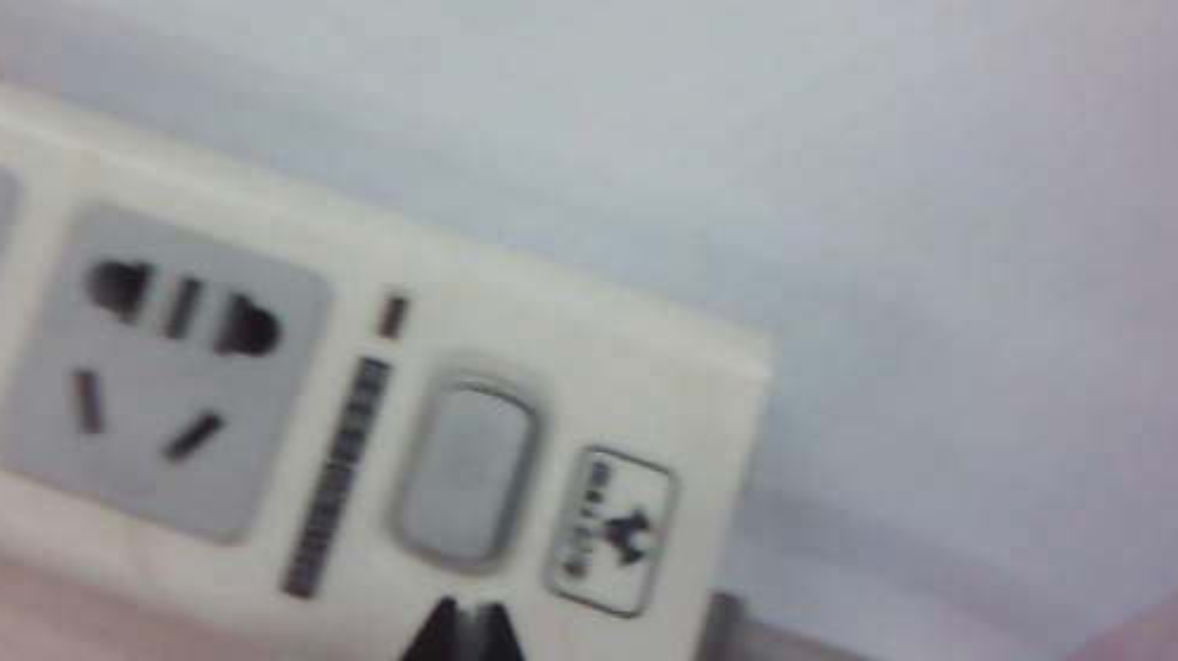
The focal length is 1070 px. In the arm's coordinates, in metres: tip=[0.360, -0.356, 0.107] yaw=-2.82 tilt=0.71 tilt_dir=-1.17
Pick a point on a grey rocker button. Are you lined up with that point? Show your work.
Grey rocker button: pixel (456, 475)
Spot straight below the gripper: (514, 564)
Gap right in the picture ≈ -0.007 m
Gap up in the picture ≈ 0.011 m
Picture right, in the arm's axes = (cos(yaw), sin(yaw)) = (cos(-2.82), sin(-2.82)) = (-0.949, -0.316)
Picture up, in the arm's axes = (-sin(yaw), cos(yaw)) = (0.316, -0.949)
Move = gap right * picture right + gap up * picture up = -0.007 * (-0.949, -0.316) + 0.011 * (0.316, -0.949) = (0.010, -0.008) m
Goal = tip + move = (0.360, -0.356) + (0.010, -0.008) = (0.370, -0.364) m
Distance to move = sqrt(0.010^2 + (-0.008)^2) = 0.013 m
Lined up (within 0.02 m)? 0.013 < 0.02, so yes
